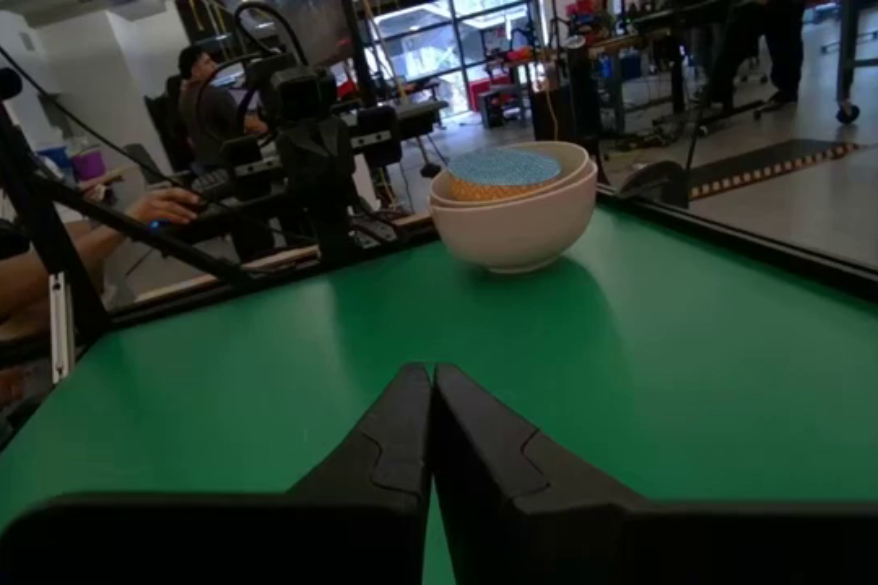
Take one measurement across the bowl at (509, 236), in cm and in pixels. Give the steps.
Physical size ~ 14.9 cm
Opposite edges: (446, 243), (592, 209)
Apparent size = sqrt((592 - 446)**2 + (243 - 209)**2) = 150 px
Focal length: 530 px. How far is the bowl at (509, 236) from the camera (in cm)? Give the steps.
Depth = focal length * physical size / apparent size = 530 * 14.9 / 150 = 52.6 cm
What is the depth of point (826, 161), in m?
2.819
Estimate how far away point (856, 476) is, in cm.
25.3
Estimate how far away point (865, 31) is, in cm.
351.2
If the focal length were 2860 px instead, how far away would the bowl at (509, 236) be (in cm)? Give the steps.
Depth = focal length * physical size / apparent size = 2860 * 14.9 / 150 = 284.1 cm
